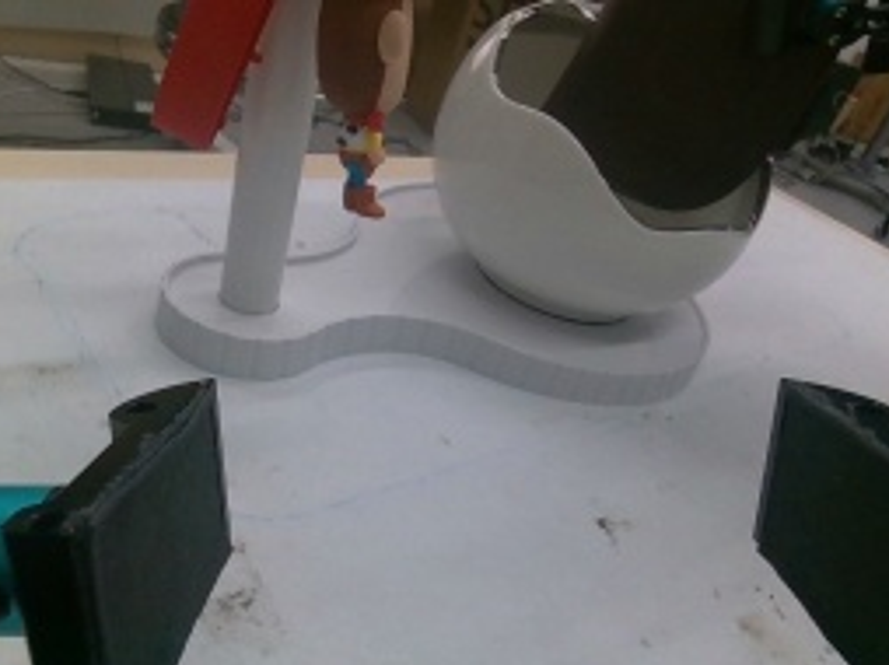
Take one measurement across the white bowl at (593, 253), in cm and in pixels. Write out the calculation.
Physical span ≈ 12.2 cm
Edges: (460, 73), (699, 288)
Span in pixels = √((699 − 460)² + (288 − 73)²) = 321 px
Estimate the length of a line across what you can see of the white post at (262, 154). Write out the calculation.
Physical span ≈ 1.9 cm
Edges: (239, 151), (302, 160)
Span in pixels = √((302 − 239)² + (160 − 151)²) = 64 px
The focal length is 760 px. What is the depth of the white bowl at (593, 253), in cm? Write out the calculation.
Depth = focal length × physical span / span in pixels = 760 × 12.2 / 321 = 28.9 cm
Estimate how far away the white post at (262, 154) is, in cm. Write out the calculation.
Depth = focal length × physical span / span in pixels = 760 × 1.9 / 64 = 22.6 cm
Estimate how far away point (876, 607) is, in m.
0.08
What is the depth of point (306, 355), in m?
0.26
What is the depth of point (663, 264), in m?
0.28
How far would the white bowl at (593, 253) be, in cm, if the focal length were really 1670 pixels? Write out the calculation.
Depth = focal length × physical span / span in pixels = 1670 × 12.2 / 321 = 63.5 cm
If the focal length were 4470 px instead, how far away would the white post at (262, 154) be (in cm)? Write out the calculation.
Depth = focal length × physical span / span in pixels = 4470 × 1.9 / 64 = 132.7 cm
